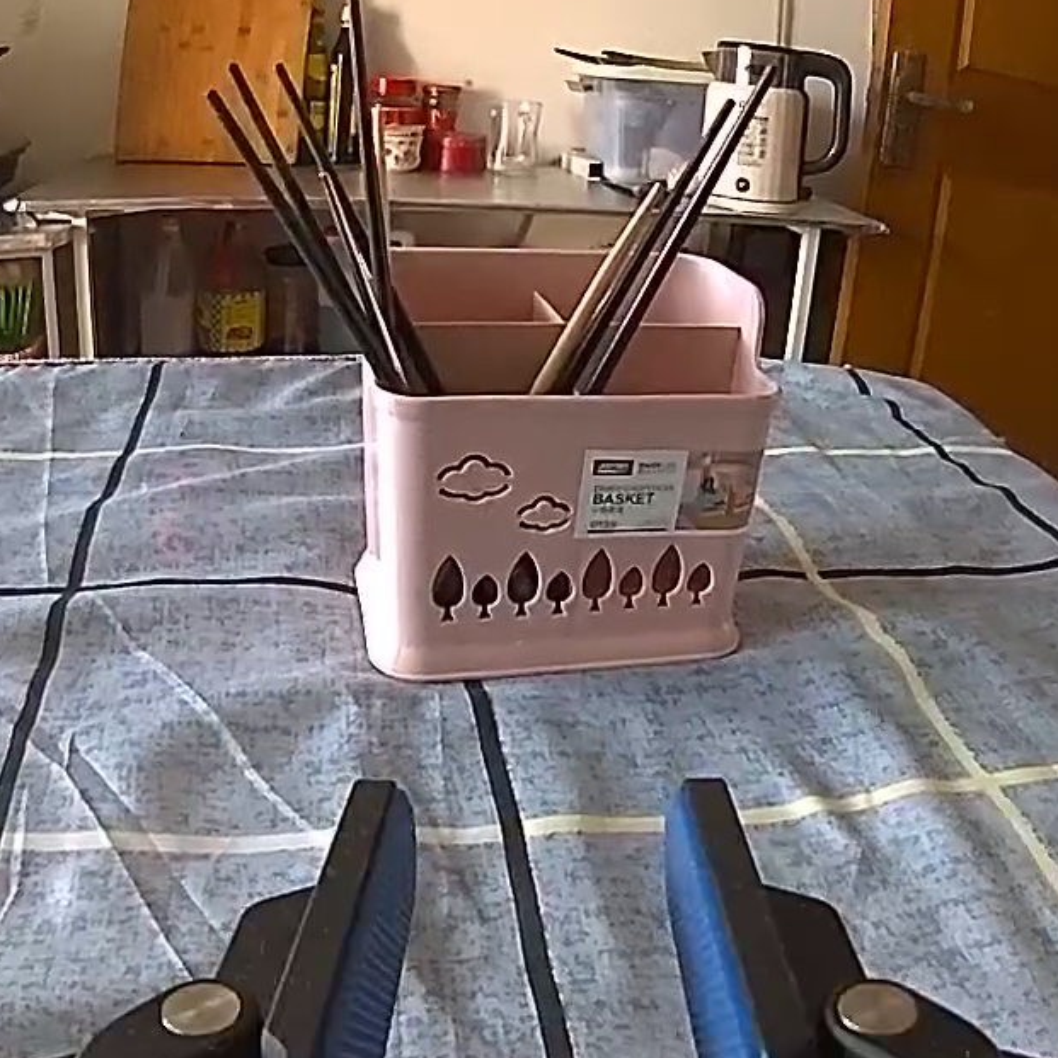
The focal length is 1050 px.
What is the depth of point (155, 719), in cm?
34.3
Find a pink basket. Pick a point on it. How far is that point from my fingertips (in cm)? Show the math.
Where the fingertips would meet: pixel (546, 812), depth ≈ 13.1 cm
Pink basket: pixel (498, 503), depth ≈ 37.0 cm
Ahead = object depth - fingertip depth = 37.0 - 13.1 = 23.9 cm
Right of the fingertips ≈ -1.8 cm
Down from the fingertips ≈ -4.7 cm
Straight-line distance = √(ahead² + right² + down²) = √(23.9² + (-1.8)² + (-4.7)²) = 24.4 cm
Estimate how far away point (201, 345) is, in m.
1.631
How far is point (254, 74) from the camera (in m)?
1.525
